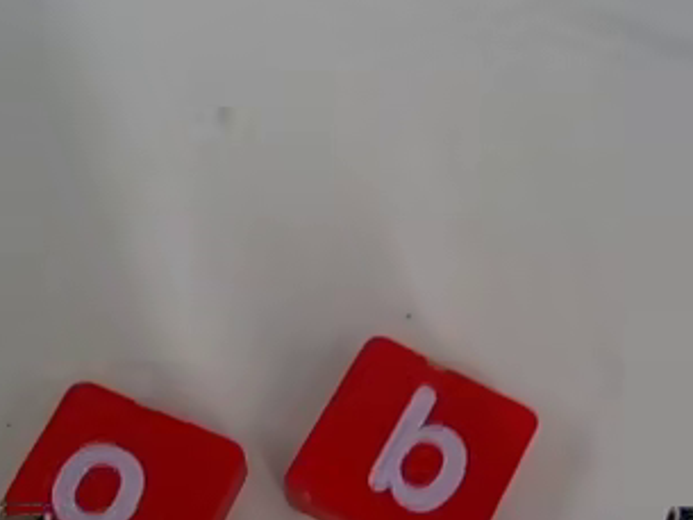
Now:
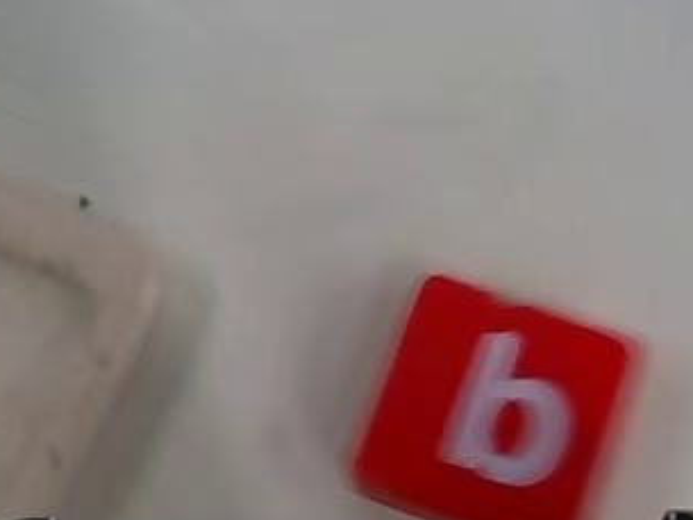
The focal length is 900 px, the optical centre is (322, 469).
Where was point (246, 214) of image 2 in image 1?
out of view
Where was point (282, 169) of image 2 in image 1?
out of view
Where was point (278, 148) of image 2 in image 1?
out of view
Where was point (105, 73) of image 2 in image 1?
out of view
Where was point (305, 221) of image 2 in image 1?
out of view
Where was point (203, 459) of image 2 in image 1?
out of view
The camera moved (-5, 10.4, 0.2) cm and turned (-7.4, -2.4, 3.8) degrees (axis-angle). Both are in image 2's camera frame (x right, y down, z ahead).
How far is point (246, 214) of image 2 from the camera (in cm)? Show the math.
Same point in image 1: out of view, so can't triangulate
Depth: about 14.9 cm
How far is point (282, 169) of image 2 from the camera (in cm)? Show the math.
Same point in image 1: out of view, so can't triangulate
Depth: about 15.1 cm
